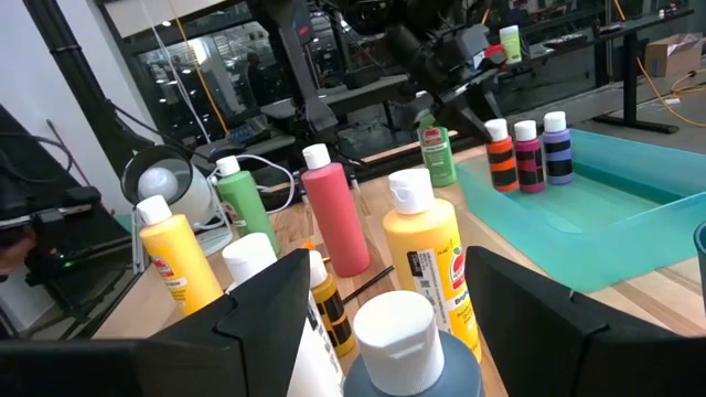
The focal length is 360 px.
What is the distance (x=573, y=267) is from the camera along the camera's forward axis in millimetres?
316

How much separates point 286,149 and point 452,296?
962mm

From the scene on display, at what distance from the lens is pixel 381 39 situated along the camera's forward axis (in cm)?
51.2

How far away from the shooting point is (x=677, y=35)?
3.46 meters

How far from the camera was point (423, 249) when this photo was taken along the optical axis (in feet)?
0.75

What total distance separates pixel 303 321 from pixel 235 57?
4.11 meters

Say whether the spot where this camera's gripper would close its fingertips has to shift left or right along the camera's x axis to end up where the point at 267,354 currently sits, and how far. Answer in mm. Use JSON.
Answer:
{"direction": "left", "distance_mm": 29}

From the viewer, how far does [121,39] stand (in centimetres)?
346.4

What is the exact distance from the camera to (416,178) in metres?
0.23

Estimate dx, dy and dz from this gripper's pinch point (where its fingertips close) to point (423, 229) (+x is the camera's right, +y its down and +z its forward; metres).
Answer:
(0.028, 0.001, 0.115)

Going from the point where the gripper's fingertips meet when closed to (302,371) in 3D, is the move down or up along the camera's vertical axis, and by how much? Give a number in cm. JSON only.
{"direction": "down", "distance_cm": 8.4}

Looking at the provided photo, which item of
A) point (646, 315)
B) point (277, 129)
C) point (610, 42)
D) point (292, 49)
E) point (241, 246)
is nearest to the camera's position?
point (241, 246)

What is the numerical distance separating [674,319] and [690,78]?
4302mm

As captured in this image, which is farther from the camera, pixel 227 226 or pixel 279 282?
pixel 227 226

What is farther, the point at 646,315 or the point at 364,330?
the point at 646,315

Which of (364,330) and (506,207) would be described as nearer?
(364,330)

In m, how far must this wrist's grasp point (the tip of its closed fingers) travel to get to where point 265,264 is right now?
0.11

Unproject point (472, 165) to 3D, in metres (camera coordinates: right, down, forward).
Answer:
(0.165, -0.048, 0.526)

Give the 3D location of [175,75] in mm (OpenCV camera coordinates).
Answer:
(-1877, -1248, 3601)

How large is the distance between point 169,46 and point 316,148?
395.4 centimetres

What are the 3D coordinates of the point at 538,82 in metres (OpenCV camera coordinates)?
(1.830, -1.195, 3.651)

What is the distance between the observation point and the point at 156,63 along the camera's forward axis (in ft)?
11.72

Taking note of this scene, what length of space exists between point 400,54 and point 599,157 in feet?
0.98

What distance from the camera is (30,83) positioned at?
3003mm

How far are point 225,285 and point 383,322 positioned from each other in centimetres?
44.0

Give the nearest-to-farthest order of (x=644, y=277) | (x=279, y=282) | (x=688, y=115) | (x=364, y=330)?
1. (x=279, y=282)
2. (x=364, y=330)
3. (x=644, y=277)
4. (x=688, y=115)

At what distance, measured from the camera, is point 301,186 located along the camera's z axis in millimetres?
770
